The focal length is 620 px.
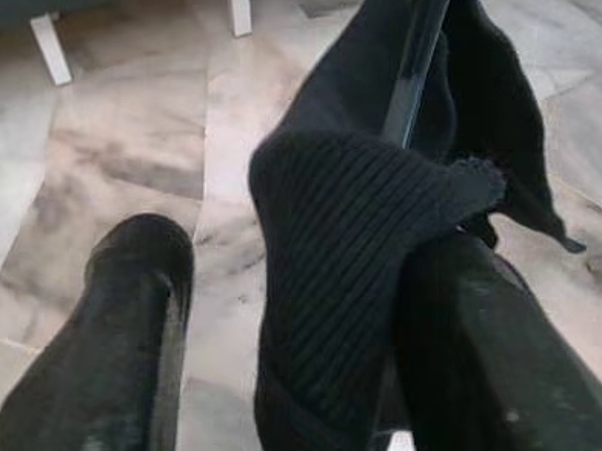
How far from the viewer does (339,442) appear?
0.082m

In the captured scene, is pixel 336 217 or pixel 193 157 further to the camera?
pixel 193 157

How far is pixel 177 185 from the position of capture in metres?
1.055

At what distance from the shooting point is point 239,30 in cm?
128.9

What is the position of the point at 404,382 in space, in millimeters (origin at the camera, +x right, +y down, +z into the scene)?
(14, 21, 84)

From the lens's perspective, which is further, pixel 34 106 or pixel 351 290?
pixel 34 106

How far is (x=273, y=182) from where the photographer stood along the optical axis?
8.6 cm

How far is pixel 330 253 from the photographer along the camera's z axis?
0.081 metres

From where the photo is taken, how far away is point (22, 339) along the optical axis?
0.876 m

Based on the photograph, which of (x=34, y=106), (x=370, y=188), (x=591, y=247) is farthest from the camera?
(x=34, y=106)

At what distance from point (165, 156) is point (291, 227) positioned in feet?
3.442

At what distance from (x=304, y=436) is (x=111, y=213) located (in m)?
0.989

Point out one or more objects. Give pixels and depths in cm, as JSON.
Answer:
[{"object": "garment", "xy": [350, 225], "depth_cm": 8.0}]

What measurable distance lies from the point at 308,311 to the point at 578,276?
3.149 ft

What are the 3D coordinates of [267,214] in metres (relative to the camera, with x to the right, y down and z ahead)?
(-0.005, -0.001, 0.089)

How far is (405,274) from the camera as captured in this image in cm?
8.6

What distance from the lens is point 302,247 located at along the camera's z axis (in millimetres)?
82

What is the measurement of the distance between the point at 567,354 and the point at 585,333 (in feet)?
2.990
